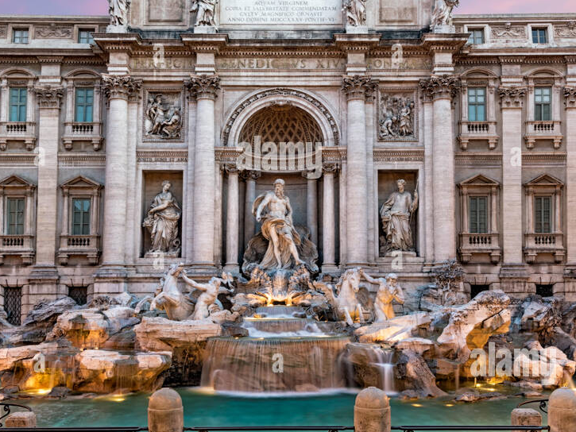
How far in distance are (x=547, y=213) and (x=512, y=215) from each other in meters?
1.89

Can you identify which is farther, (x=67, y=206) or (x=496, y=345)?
(x=67, y=206)

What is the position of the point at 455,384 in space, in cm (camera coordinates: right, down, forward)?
(483, 486, 1908)

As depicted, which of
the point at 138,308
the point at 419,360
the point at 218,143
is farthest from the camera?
the point at 218,143

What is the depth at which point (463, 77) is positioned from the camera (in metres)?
29.6

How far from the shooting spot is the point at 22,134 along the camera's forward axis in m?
29.3

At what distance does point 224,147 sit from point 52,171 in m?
7.97

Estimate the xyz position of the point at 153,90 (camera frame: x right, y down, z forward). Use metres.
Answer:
(-6.05, -5.64, 29.14)

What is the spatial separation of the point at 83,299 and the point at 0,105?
9659 mm

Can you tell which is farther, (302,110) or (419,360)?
(302,110)

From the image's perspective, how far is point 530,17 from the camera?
29.4 m

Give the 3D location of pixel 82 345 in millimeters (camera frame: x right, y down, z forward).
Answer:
(-6687, 4208, 21243)

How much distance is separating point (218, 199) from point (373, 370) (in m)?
12.1

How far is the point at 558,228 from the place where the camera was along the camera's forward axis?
96.7 ft

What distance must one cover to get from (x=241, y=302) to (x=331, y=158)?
8.17 metres

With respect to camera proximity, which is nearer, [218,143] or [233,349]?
[233,349]

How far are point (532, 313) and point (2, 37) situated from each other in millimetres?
25533

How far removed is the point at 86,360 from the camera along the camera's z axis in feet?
62.6

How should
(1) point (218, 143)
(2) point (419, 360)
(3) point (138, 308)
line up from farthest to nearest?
(1) point (218, 143) > (3) point (138, 308) > (2) point (419, 360)

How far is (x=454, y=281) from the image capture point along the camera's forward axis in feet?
89.8

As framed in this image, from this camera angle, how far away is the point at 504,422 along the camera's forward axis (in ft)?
49.3

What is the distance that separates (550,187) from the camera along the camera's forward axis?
1162 inches

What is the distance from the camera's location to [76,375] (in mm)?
19279
